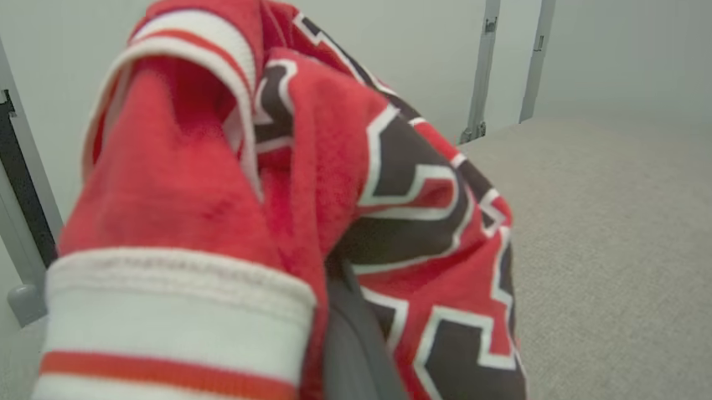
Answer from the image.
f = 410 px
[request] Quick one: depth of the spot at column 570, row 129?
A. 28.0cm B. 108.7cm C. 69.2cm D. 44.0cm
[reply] C
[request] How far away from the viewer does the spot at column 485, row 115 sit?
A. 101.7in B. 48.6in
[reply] B
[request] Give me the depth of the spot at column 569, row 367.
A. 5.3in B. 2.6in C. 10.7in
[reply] C
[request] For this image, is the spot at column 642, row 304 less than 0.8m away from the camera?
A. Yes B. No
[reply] A
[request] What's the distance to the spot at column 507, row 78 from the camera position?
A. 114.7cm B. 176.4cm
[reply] A
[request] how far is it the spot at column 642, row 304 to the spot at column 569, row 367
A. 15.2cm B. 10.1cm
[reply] B
